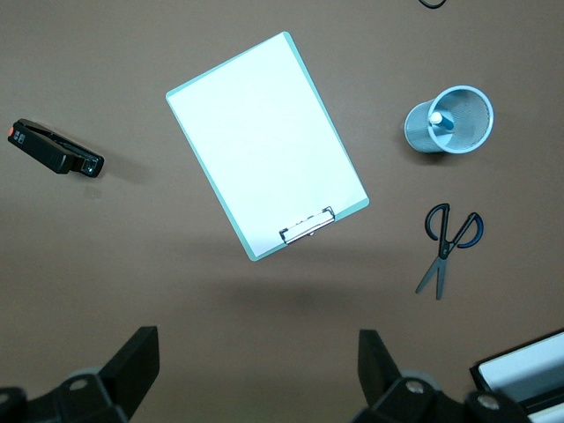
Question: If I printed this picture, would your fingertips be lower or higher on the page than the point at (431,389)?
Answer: higher

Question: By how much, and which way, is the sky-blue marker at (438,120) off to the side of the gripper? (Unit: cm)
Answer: right by 21.2 centimetres

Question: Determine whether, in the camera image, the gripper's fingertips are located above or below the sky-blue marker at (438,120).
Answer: below

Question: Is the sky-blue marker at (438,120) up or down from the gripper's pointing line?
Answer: up

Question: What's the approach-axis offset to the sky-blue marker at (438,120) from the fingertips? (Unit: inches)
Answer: 11.4 inches

